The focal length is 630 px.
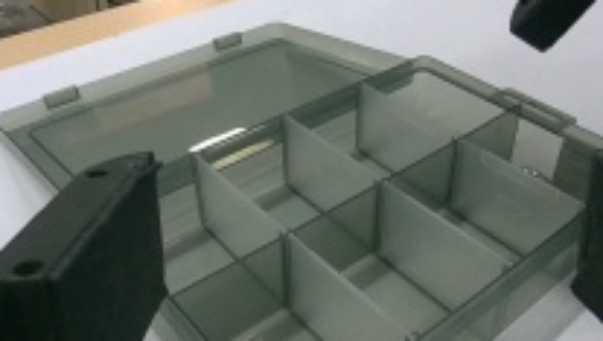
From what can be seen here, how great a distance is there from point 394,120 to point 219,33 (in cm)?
20.1

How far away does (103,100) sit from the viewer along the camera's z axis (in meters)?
0.379

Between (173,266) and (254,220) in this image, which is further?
(173,266)

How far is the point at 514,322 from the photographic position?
0.243 metres

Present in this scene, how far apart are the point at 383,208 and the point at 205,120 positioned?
0.146m

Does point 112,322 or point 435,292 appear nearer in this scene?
point 112,322

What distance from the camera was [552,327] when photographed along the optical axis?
245 mm

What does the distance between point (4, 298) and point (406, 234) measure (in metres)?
0.199

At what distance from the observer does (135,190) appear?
0.092 m

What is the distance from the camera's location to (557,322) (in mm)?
247

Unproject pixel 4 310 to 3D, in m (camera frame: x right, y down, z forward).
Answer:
(-0.031, 0.015, 0.069)

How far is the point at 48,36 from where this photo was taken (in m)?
0.503

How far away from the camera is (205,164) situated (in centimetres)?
26.1

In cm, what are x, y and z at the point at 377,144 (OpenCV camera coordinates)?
(3.9, -1.4, 32.5)

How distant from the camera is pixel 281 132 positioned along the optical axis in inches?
11.66

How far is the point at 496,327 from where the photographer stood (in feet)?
0.761

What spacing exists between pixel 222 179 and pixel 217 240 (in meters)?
0.043

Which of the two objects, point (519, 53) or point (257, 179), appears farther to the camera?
point (519, 53)

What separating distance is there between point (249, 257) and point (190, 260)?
0.206ft

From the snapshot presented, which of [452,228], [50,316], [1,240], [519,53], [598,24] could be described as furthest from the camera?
[598,24]

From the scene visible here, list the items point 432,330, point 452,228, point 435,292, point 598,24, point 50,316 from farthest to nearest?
point 598,24, point 435,292, point 452,228, point 432,330, point 50,316

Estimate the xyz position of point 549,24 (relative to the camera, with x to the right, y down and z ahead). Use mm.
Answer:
(93, -55, 232)

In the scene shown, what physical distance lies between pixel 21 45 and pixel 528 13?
0.400m
